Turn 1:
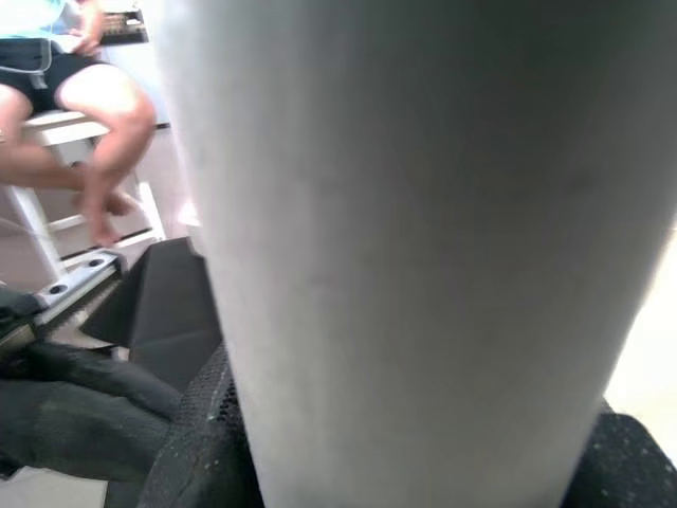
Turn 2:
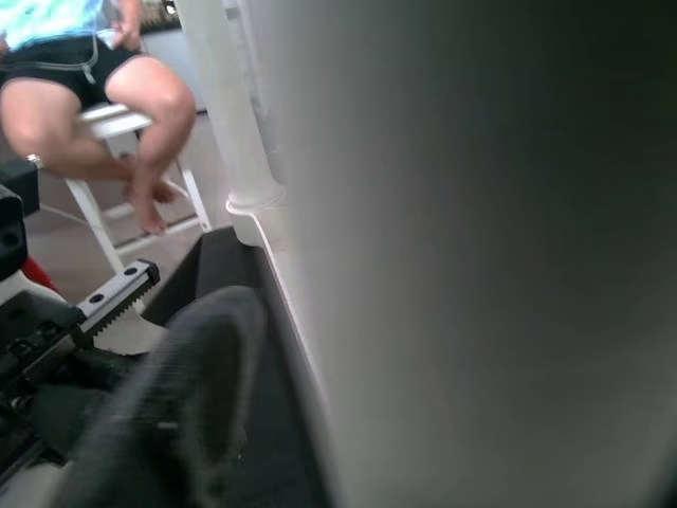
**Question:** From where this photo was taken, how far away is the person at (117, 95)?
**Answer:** 112.3 cm

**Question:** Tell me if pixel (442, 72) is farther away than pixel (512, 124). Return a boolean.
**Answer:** false

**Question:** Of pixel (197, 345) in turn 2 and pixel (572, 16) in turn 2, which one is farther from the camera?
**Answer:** pixel (572, 16) in turn 2

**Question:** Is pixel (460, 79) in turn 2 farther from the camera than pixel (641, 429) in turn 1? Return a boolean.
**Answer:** true

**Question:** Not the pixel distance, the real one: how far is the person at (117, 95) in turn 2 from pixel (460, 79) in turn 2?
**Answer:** 125.7 cm

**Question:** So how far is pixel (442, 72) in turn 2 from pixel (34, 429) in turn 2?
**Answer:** 19.5 cm

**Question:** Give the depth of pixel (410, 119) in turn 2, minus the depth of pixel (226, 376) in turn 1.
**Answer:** 5.0 cm

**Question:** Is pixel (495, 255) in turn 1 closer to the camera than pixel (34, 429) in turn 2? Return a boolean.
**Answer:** true

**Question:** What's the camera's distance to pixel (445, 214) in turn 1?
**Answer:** 4.5 cm

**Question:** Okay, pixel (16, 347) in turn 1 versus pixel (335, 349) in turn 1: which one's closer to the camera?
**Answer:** pixel (335, 349) in turn 1

